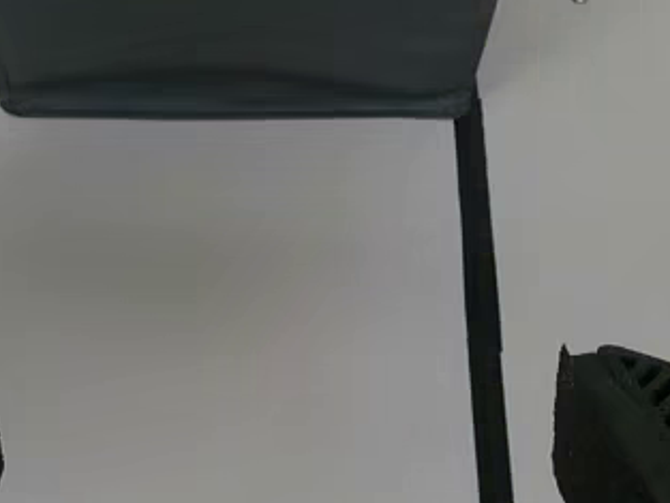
Prompt: Work out how far the spot at column 437, row 28 is from the camera's viewpoint. Roughly is fine.
Response: 48 centimeters.

Prompt: Tell me the distance from the viewpoint to the spot at column 514, row 315. Roughly is fine.
Response: 48 centimeters.

Prompt: With the spot at column 157, row 322 as zero, what's the depth of the spot at column 649, row 114? Roughly is fine.
Response: 9 centimeters.

Prompt: How far does the spot at column 125, row 439 lie from the point of view of this shot? Roughly is fine.
Response: 43 centimeters.

Prompt: Quick one: depth of the spot at column 484, row 110? Roughly is fine.
Response: 55 centimeters.

Prompt: Is the spot at column 486, row 116 less than 100 centimeters from the camera? Write 1 for yes and 0 for no.
Response: 1

Prompt: Estimate, in the real 3D scene, the distance from the spot at column 484, row 110 to the spot at column 649, row 114. Roughly is fine.
Response: 11 centimeters.

Prompt: I want to know how far the spot at column 514, row 315 is from the spot at column 486, row 116. Roughly is fine.
Response: 14 centimeters.

